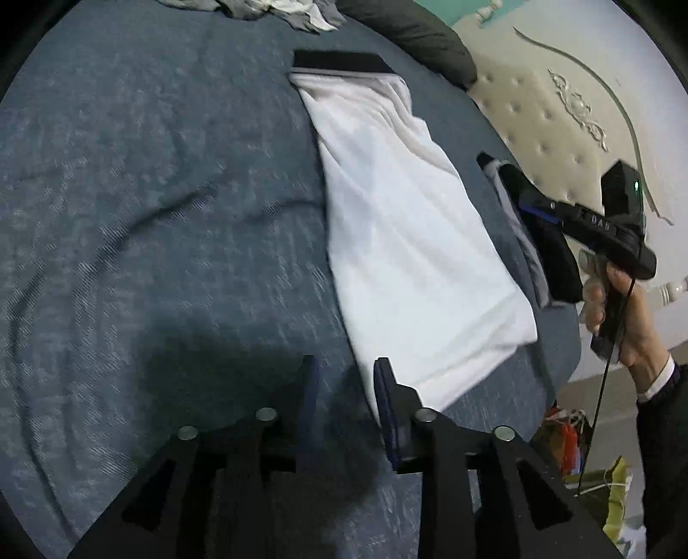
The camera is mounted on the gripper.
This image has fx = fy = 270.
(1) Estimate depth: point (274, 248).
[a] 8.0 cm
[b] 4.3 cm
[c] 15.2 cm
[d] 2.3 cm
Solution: c
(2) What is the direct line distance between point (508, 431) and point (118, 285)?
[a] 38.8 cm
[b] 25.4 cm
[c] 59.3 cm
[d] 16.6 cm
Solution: d
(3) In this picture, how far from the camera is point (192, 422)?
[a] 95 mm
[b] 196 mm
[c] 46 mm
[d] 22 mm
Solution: a
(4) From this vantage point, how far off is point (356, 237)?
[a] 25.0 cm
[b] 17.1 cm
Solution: b
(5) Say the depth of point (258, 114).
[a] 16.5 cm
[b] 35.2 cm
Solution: a
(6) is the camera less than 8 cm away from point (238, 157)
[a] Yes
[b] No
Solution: b
